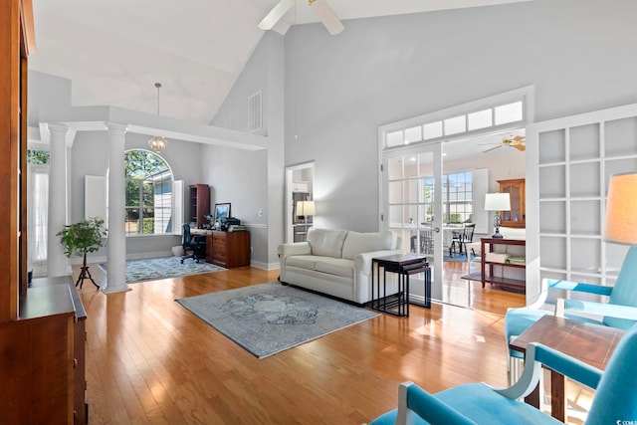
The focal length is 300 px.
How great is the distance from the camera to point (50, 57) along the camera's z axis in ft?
17.4

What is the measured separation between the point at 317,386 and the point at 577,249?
2.71 metres

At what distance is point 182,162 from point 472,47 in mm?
7761

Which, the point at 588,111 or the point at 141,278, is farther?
the point at 141,278

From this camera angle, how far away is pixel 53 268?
4.84 metres

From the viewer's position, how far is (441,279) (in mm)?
4035

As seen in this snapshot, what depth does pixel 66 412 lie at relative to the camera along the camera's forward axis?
127 centimetres

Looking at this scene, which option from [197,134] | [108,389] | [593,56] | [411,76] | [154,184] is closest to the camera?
[108,389]

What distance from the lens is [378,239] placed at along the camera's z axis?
4.29 meters

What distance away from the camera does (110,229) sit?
4.66 metres

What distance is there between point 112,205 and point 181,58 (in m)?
3.57

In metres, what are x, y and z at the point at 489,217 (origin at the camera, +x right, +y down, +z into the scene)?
(4.60, 0.13, 8.17)

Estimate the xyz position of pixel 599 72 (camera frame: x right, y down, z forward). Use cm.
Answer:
(253, -126, 273)

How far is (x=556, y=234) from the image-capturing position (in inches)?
117

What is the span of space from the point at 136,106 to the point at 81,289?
170 inches

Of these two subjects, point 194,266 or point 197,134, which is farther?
point 194,266

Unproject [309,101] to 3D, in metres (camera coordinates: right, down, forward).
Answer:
(-0.18, -2.16, 5.87)

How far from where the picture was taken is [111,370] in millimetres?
2322

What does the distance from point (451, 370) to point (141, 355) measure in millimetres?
2517

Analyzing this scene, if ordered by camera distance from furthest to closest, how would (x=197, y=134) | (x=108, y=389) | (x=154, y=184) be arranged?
(x=154, y=184) → (x=197, y=134) → (x=108, y=389)

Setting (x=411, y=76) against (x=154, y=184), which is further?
(x=154, y=184)

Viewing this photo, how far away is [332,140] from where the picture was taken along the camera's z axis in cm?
537

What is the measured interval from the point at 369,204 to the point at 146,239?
21.1 ft
